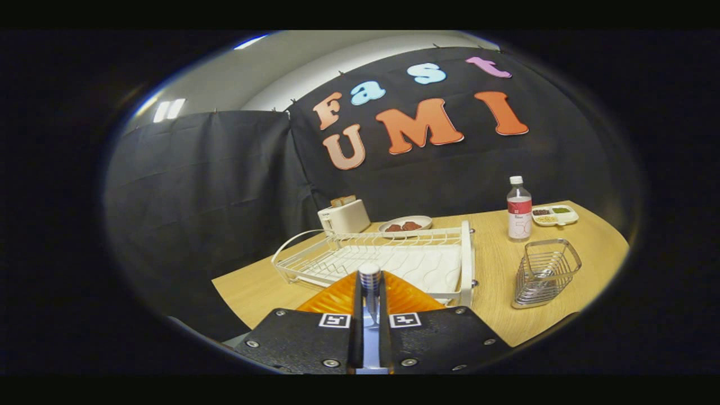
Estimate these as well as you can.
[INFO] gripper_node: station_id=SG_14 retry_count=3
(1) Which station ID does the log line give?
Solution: SG_14
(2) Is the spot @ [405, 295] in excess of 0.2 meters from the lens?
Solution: no
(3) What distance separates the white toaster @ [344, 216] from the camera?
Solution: around 0.682 meters
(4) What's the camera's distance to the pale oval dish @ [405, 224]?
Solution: around 0.670 meters
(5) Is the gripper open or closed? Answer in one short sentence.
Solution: The gripper is closed, with its jaws together around a shiny metal item.
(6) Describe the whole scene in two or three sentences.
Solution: A fisheye view shows a wooden table holding a white dish rack, a toaster, a bottle with a pink label, a metal wire basket and some dishes of food. Behind it hangs a black curtain with colourful letters spelling "Fast UMI". A gripper with orange fingers reaches in from the bottom of the view.
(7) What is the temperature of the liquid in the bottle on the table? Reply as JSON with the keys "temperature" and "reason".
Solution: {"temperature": null, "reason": "A photo can't show how warm or cold the liquid is."}
